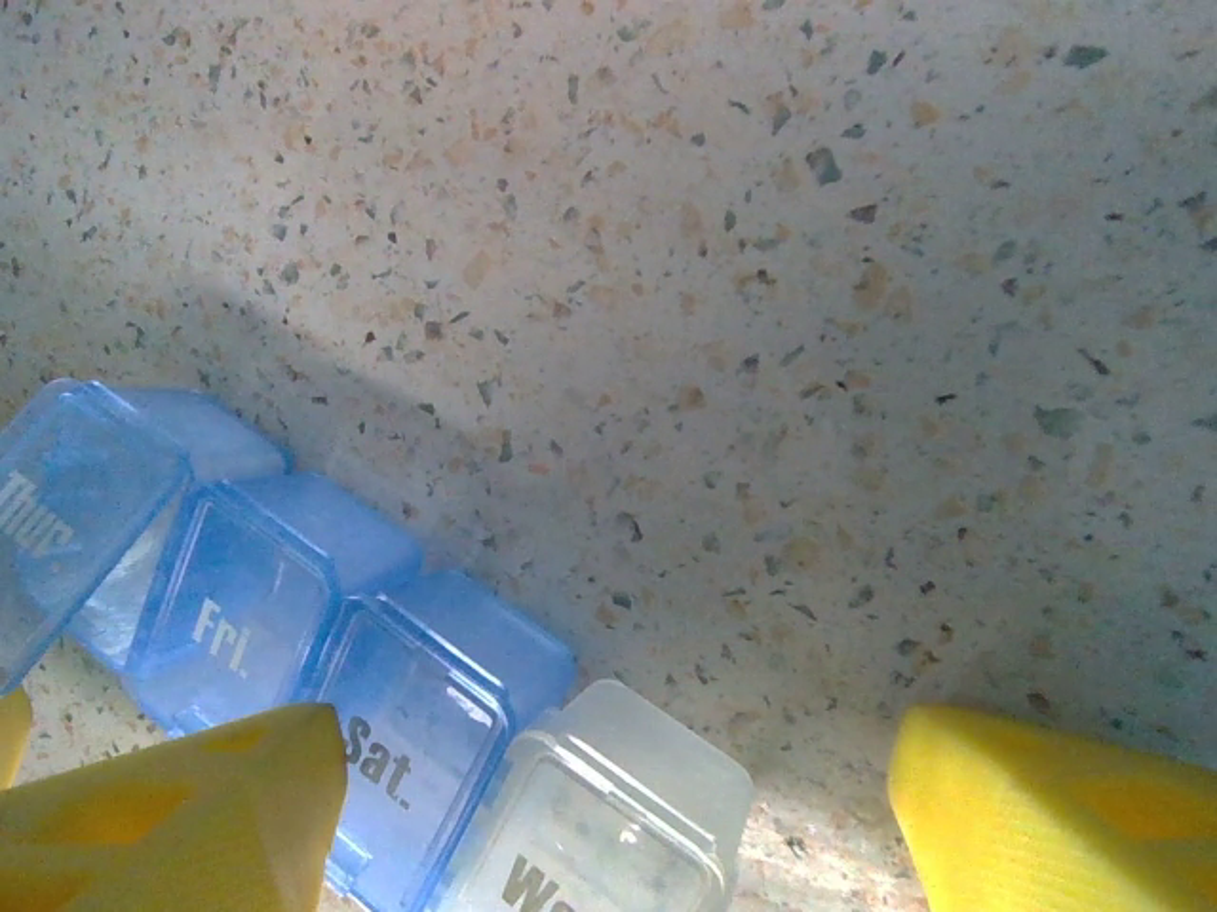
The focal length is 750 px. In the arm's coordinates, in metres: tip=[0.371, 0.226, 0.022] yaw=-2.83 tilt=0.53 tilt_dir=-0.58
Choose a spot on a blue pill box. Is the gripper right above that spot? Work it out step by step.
Blue pill box: at (248, 608)
Going straight down, the gripper lands at: (622, 739)
Gap right in the image ~ -0.049 m
Gap up in the image ~ 0.016 m
Image right, in the arm's axes = (cos(yaw), sin(yaw)) = (cos(-2.83), sin(-2.83)) = (-0.952, -0.307)
Image up, in the arm's axes = (-sin(yaw), cos(yaw)) = (0.307, -0.952)
Move = gap right * image right + gap up * image up = -0.049 * (-0.952, -0.307) + 0.016 * (0.307, -0.952) = (0.052, 0.000) m
New position = tip + move = (0.371, 0.226) + (0.052, 0.000) = (0.423, 0.226) m
Distance to move = sqrt(0.052**2 + 0.000**2) = 0.052 m
Lined up (within 0.02 m)? 0.052 >= 0.02, so no
